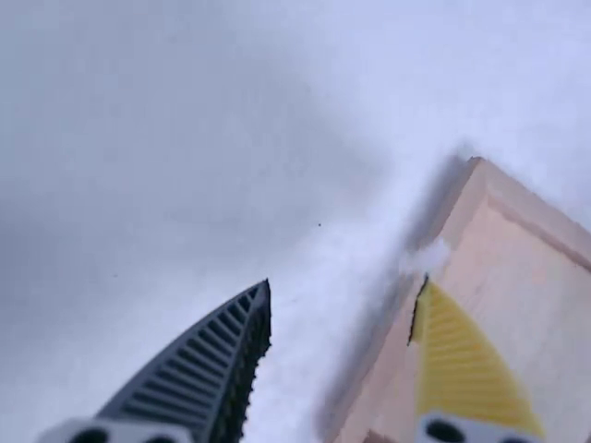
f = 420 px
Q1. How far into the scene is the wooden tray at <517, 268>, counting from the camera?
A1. About 166 millimetres.

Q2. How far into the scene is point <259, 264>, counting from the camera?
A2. About 147 millimetres.

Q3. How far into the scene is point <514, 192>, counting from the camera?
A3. About 162 millimetres.

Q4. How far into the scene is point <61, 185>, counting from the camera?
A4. About 134 millimetres.

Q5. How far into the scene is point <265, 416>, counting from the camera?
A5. About 149 millimetres.

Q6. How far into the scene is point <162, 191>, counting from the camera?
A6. About 140 millimetres.

